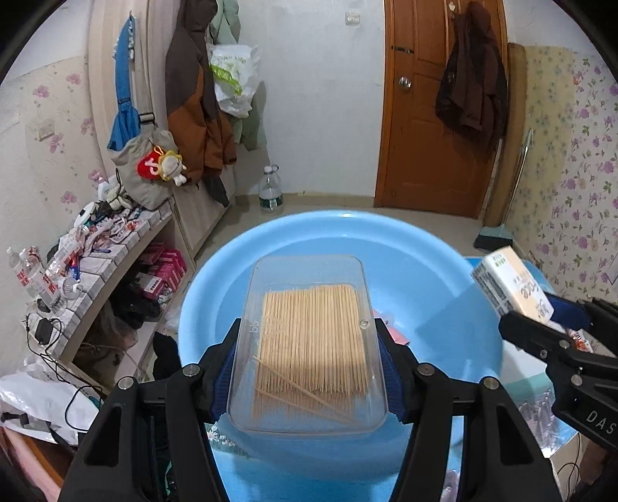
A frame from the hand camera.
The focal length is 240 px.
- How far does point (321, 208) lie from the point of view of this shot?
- 160.4 cm
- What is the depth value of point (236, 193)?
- 164.9 cm
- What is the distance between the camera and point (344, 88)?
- 112.7 cm
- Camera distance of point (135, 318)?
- 77.8 cm
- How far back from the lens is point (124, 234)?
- 66.2 cm
